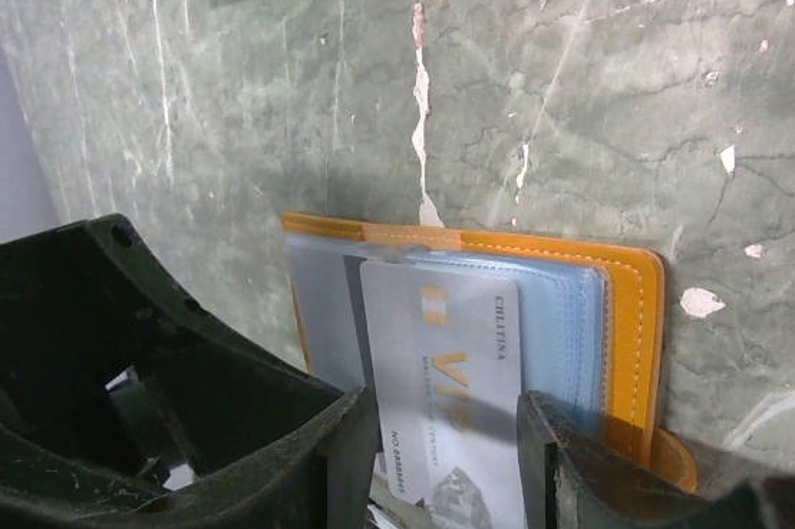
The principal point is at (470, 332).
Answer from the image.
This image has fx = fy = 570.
<question>Provide the 3D position vector of the silver VIP card in the camera's frame, axes x right, y down, z forward, in cm.</question>
<answer>(-0.8, -0.2, 16.1)</answer>
